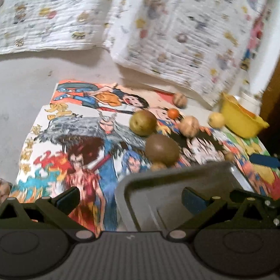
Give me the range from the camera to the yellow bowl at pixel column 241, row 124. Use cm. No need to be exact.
about 48cm
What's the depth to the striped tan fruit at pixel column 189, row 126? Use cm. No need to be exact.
about 37cm
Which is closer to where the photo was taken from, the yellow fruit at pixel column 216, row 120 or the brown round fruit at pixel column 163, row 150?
the brown round fruit
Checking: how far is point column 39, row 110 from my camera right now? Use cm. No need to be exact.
about 46cm
